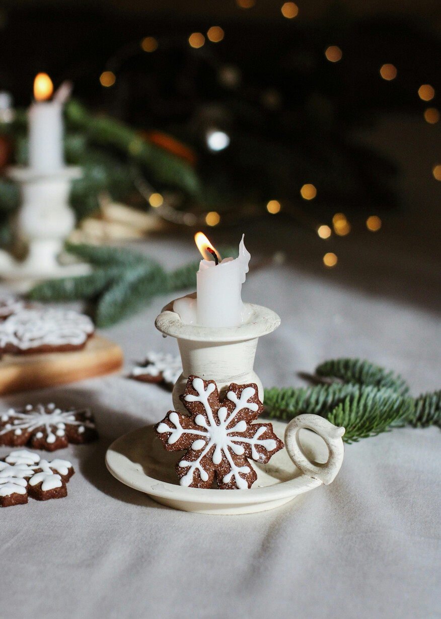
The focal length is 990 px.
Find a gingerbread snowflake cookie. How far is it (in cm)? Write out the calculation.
Position in the image: (218, 435)
Edges: (180, 399), (256, 475)
Span in the image = √((256 - 180)² + (475 - 399)²) = 107 px
Actual span ≈ 5.0 cm
Depth = focal length × actual span / span in the image = 990 × 5.0 / 107 = 46.3 cm
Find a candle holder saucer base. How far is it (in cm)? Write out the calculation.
Position in the image: (268, 487)
Edges: (115, 476), (342, 461)
Span in the image = √((342 - 115)² + (476 - 461)²) = 227 px
Actual span ≈ 10.6 cm
Depth = focal length × actual span / span in the image = 990 × 10.6 / 227 = 46.2 cm
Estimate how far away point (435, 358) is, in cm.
69.0
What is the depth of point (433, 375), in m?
0.657
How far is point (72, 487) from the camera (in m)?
0.489
